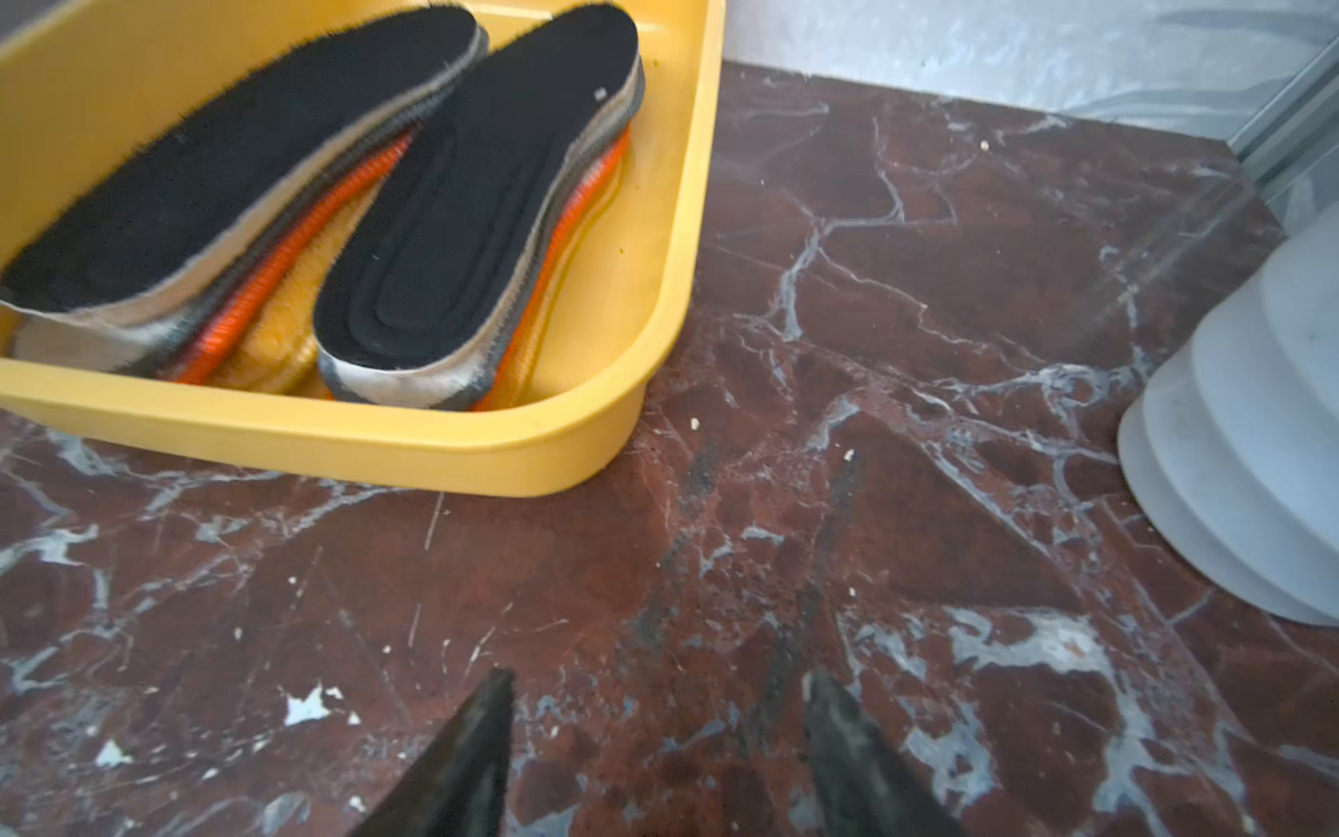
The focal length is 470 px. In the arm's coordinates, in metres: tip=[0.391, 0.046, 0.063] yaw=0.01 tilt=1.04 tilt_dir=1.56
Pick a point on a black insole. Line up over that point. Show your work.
Black insole: pixel (150, 216)
Spot straight below the gripper: (649, 708)
Offset right in the image ≈ -0.186 m
Offset up in the image ≈ 0.140 m
Image right, in the arm's axes = (cos(yaw), sin(yaw)) = (cos(0.01), sin(0.01)) = (1.000, 0.010)
Image up, in the arm's axes = (-sin(yaw), cos(yaw)) = (-0.010, 1.000)
Move = offset right × image right + offset up × image up = -0.186 × (1.000, 0.010) + 0.140 × (-0.010, 1.000) = (-0.187, 0.138) m
New position = tip + move = (0.391, 0.046) + (-0.187, 0.138) = (0.204, 0.184) m
Distance to move = √((-0.187)² + 0.138²) = 0.232 m
Lined up already (within 0.02 m)? 0.232 ≥ 0.02, so no
